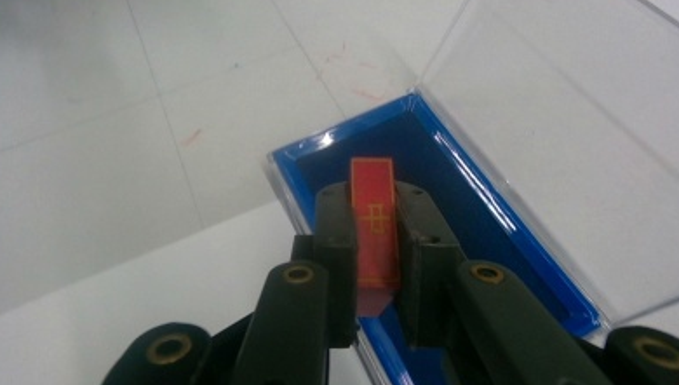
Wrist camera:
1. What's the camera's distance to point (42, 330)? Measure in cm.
16.2
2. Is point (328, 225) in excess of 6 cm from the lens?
yes
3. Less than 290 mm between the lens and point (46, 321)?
yes
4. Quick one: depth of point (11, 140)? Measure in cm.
21.1
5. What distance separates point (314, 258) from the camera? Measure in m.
0.078
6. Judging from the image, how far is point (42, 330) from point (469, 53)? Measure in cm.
26.5
